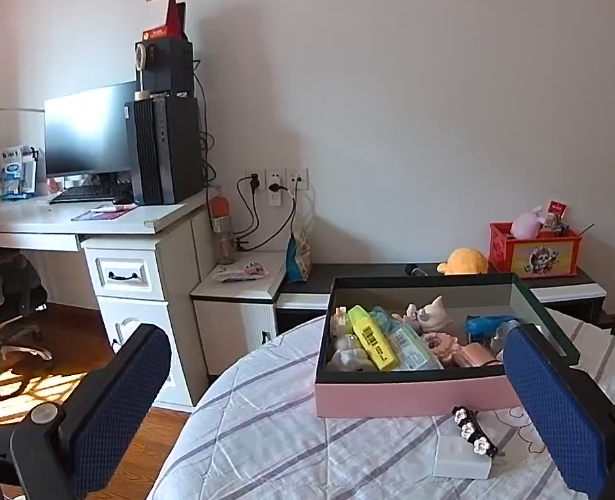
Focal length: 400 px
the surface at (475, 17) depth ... 1.25 meters
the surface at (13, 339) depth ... 1.59 meters
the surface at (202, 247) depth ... 1.45 meters
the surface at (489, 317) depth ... 0.48 meters
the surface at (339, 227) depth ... 1.59 meters
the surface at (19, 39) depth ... 1.55 meters
